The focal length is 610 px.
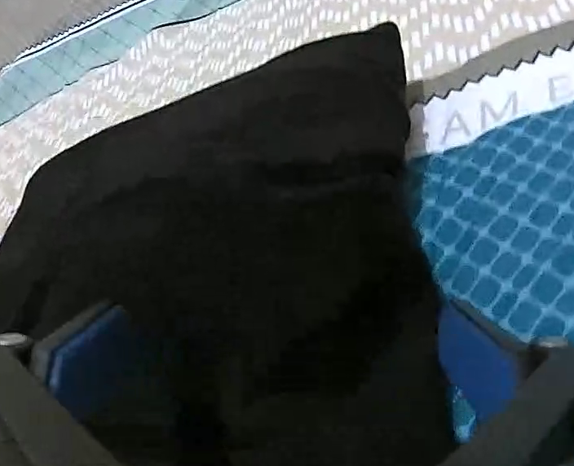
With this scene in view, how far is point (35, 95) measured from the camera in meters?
0.62

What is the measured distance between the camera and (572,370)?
3.30 inches

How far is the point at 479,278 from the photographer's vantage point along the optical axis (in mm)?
200

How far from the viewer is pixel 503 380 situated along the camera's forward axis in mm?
99

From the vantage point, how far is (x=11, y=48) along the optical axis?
2.253 feet

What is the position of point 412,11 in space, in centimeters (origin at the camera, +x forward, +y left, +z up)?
(31.9, -7.1, 12.3)

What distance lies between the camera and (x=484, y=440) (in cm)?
6.8

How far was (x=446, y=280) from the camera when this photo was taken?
208mm

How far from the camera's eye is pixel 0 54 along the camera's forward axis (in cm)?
69.8

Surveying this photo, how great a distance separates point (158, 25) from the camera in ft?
1.74
